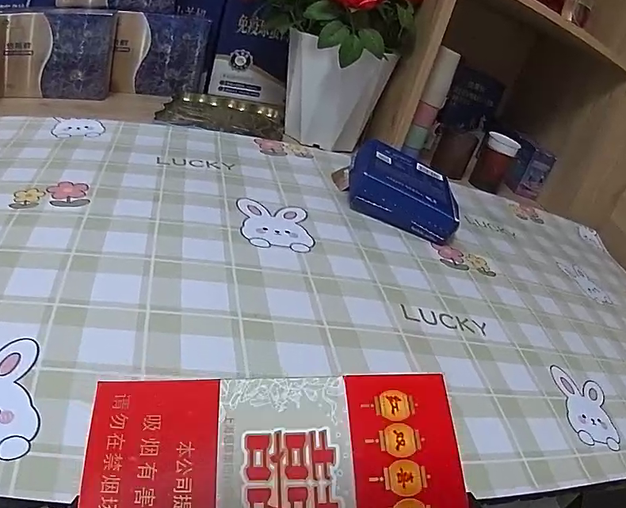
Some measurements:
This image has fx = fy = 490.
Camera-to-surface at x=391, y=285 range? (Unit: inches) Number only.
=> 17.5
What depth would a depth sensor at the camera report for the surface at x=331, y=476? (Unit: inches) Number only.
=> 3.7
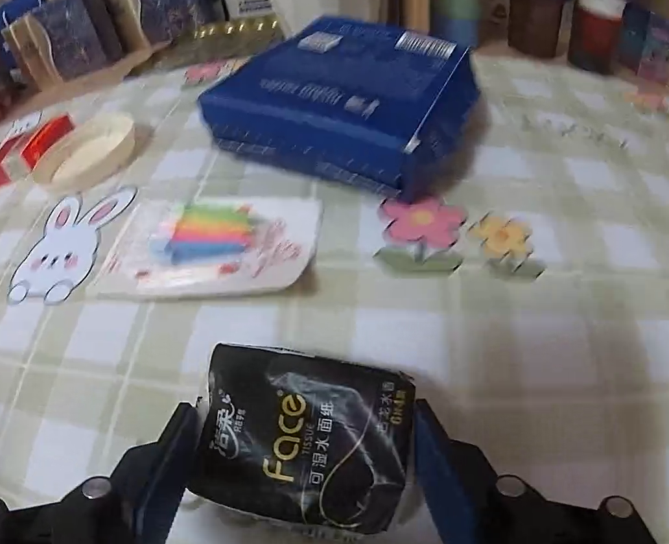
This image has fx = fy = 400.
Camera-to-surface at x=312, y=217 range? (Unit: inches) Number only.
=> 7.6
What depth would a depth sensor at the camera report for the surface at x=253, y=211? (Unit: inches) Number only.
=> 7.8
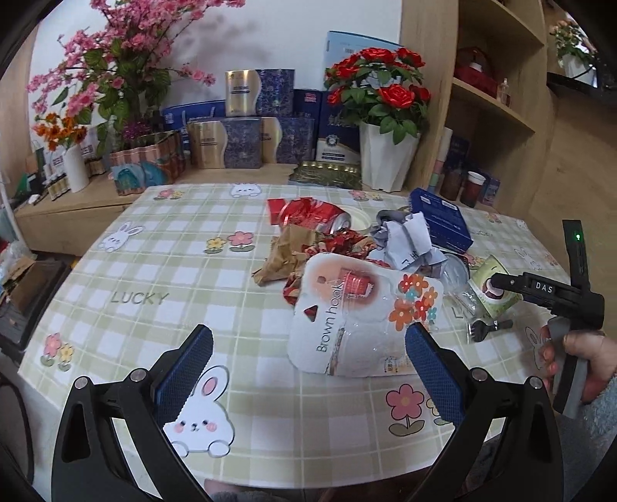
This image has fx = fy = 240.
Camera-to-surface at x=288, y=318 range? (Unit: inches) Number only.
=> 10.1
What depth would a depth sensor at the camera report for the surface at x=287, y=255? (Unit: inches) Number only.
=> 10.5
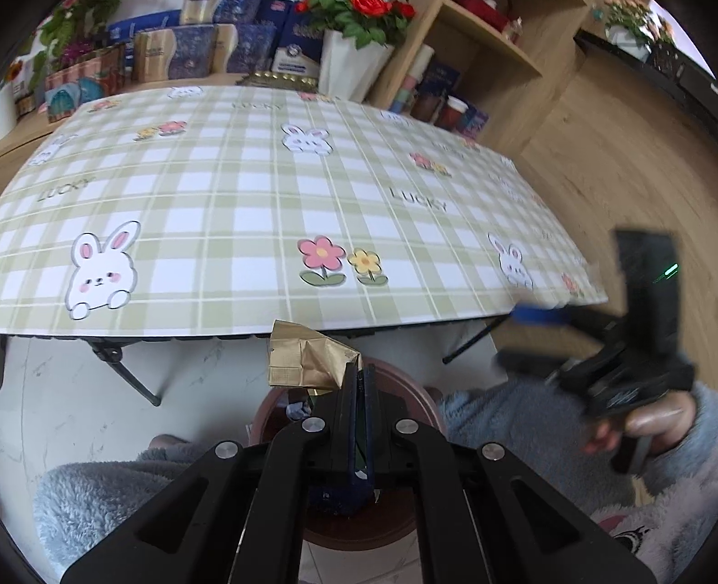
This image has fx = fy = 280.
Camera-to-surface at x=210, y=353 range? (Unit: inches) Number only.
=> 23.9
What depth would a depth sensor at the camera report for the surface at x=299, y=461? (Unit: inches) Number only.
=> 2.6
